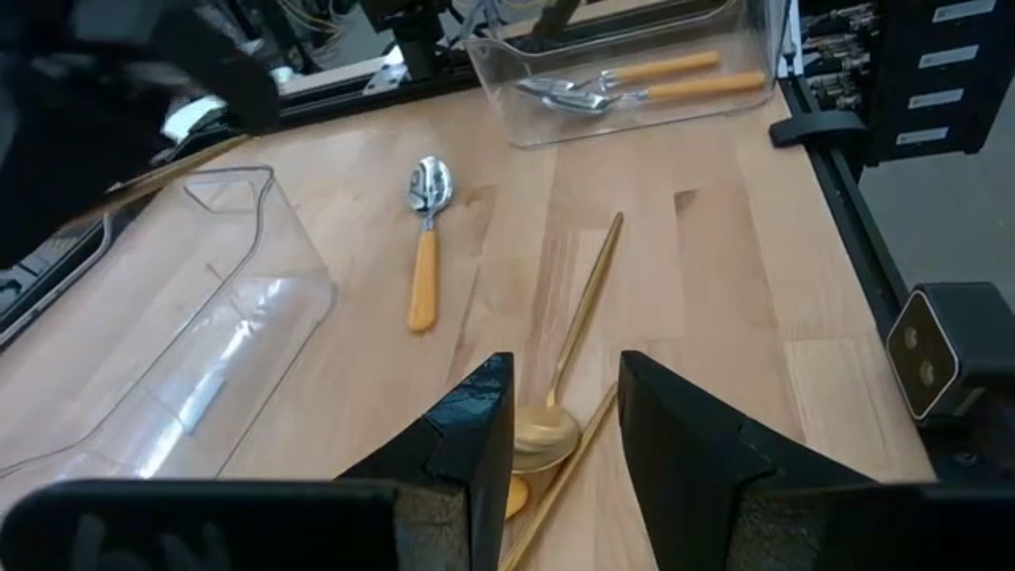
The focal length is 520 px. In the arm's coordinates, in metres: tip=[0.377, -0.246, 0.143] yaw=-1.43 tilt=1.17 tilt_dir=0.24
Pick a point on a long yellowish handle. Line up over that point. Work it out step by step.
Long yellowish handle: pixel (424, 279)
Spot straight below the gripper: below the image
Offset right in the image ≈ -0.109 m
Offset up in the image ≈ 0.214 m
Image right, in the arm's axes = (cos(yaw), sin(yaw)) = (cos(-1.43), sin(-1.43)) = (0.140, -0.990)
Image up, in the arm's axes = (-sin(yaw), cos(yaw)) = (0.990, 0.140)
Move = offset right × image right + offset up × image up = -0.109 × (0.140, -0.990) + 0.214 × (0.990, 0.140) = (0.197, 0.138) m
Goal = tip + move = (0.377, -0.246) + (0.197, 0.138) = (0.574, -0.108) m
Length of the move = √(0.197² + 0.138²) = 0.241 m
Already lined up (within 0.02 m)? 0.241 ≥ 0.02, so no
